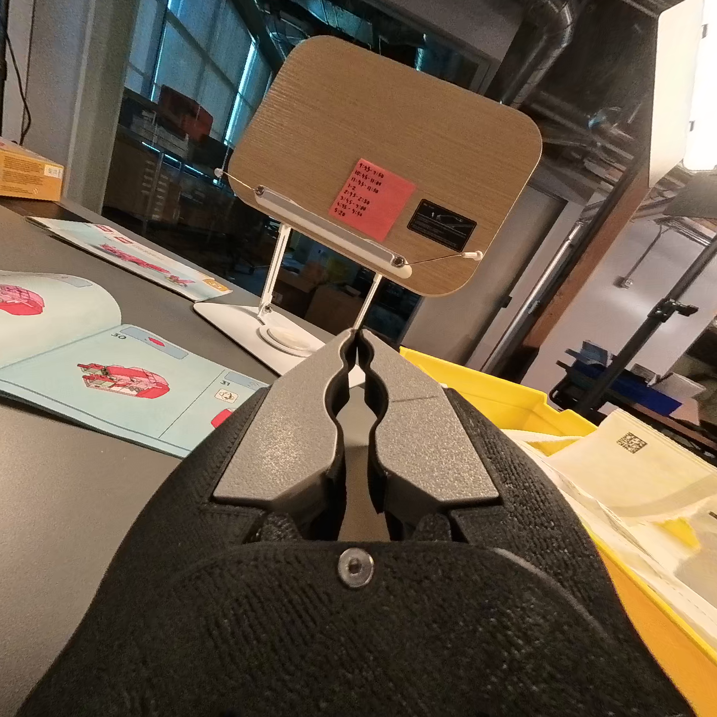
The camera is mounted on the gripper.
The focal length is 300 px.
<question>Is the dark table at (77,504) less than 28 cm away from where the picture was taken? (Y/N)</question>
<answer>Y</answer>
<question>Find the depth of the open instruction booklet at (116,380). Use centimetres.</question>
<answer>21.5 cm</answer>
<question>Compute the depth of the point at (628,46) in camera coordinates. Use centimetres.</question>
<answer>222.1 cm</answer>
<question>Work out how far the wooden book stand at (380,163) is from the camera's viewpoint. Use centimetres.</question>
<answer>36.3 cm</answer>
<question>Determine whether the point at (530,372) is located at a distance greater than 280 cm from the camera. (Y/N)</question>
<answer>Y</answer>
